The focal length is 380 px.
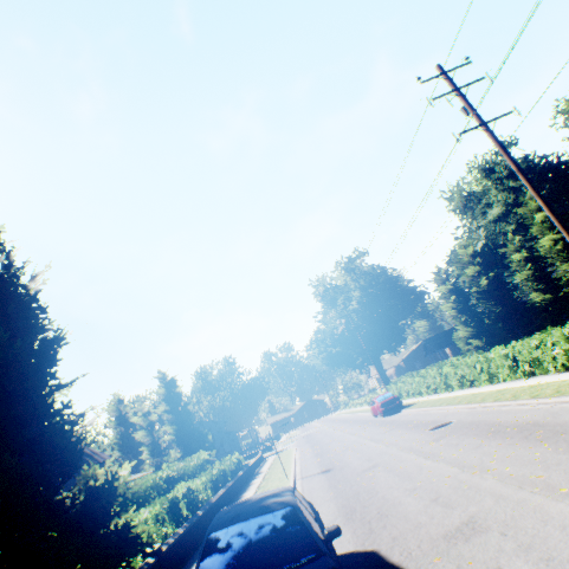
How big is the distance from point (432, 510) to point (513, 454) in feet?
8.99

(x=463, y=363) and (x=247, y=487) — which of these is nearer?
(x=247, y=487)

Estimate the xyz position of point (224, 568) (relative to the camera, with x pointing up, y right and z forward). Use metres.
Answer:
(-3.43, -0.74, 4.33)

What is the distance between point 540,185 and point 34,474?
231 ft

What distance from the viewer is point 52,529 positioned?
757 centimetres

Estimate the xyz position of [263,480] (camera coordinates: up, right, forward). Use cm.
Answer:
(-1142, -130, 2129)

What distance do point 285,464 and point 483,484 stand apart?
1958 cm

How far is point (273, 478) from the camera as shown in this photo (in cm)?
2044

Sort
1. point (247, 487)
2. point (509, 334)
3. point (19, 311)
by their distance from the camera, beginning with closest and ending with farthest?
point (19, 311)
point (247, 487)
point (509, 334)

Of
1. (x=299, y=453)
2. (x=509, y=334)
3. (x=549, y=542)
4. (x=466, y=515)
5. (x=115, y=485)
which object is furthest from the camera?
(x=509, y=334)

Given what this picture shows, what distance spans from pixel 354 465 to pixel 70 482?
36.2 meters

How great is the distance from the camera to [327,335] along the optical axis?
205ft

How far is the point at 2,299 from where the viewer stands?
29.2ft

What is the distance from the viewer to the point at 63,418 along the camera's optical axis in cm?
825

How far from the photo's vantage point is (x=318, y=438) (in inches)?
1459

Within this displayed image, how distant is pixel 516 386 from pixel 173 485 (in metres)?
19.3

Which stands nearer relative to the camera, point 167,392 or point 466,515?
point 466,515

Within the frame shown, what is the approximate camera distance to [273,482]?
751 inches

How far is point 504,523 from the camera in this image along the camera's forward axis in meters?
5.83

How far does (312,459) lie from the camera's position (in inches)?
892

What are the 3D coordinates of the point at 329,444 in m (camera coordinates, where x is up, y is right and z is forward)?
(-11.72, 3.16, 27.41)

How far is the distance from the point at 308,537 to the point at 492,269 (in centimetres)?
4890
